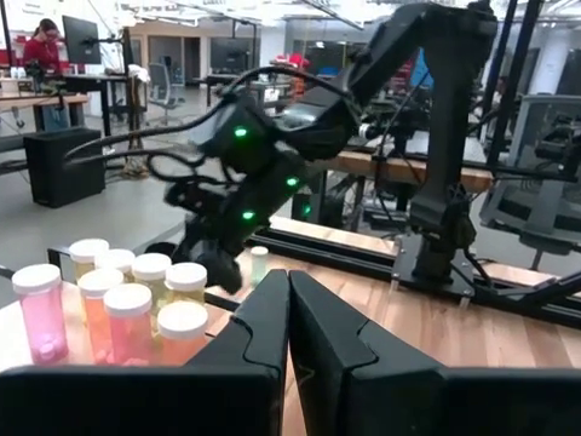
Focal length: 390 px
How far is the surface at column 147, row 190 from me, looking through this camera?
Around 140.3 inches.

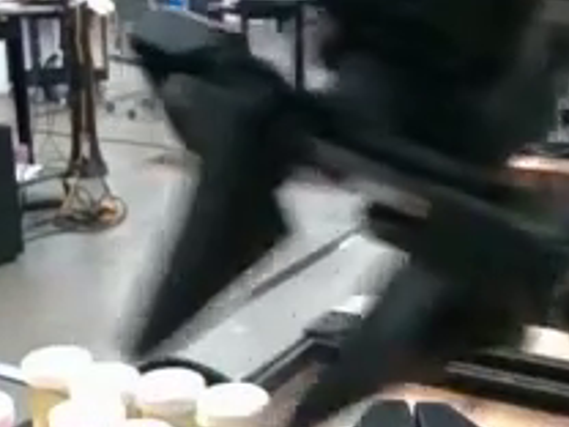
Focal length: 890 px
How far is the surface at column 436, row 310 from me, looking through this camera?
Around 9.5 inches.

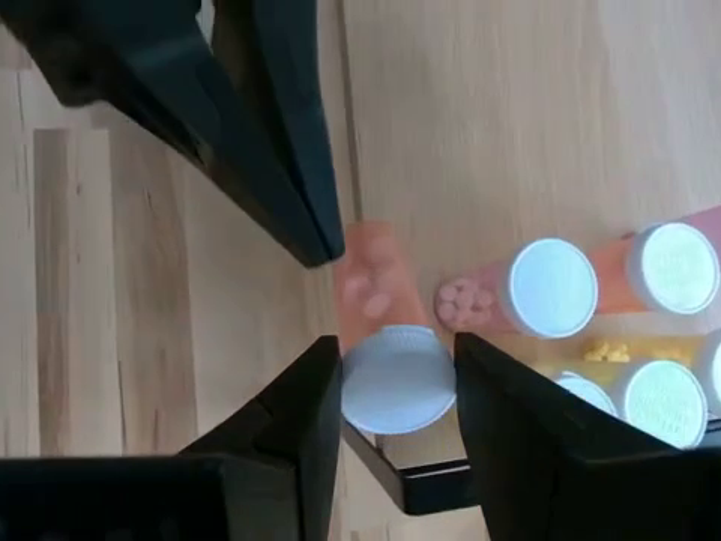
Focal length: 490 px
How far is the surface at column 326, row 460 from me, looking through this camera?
Around 3.1 inches.

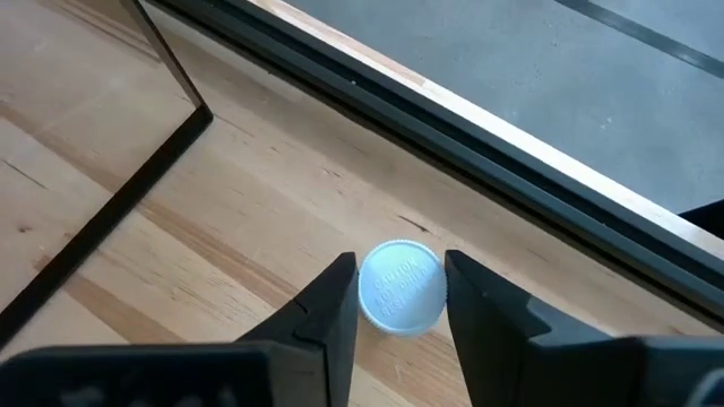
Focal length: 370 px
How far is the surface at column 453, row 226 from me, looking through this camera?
Around 6.8 inches.

